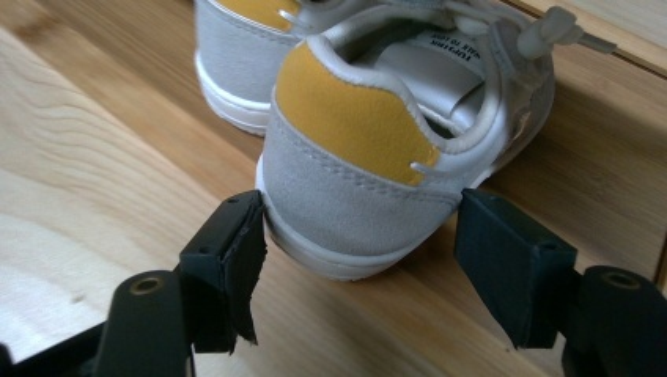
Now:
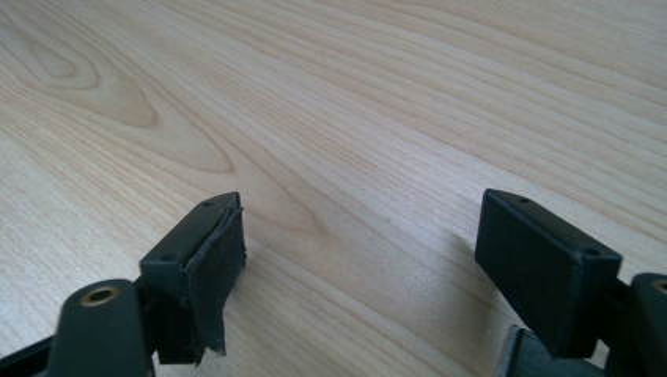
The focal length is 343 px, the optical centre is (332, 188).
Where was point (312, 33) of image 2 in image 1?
out of view
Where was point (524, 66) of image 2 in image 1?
out of view
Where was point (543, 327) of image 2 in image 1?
on the gripper
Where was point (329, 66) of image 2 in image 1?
out of view
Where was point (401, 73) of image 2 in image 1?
out of view
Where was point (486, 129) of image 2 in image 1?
out of view
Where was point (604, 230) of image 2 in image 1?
out of view
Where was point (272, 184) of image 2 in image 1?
out of view
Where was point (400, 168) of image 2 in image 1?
out of view
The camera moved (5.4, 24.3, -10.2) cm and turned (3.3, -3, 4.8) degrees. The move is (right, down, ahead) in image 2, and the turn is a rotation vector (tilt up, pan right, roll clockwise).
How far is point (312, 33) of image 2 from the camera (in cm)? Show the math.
Match in image 1: out of view, so can't triangulate
Estimated depth ≈ 16.1 cm
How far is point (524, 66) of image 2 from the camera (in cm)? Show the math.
Match in image 1: out of view, so can't triangulate
Estimated depth ≈ 15.0 cm
